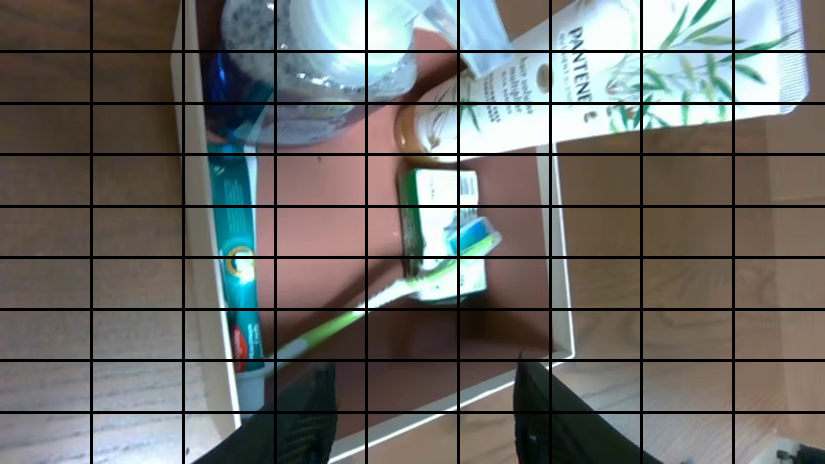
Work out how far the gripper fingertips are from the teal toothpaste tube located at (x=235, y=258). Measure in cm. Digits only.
14.5
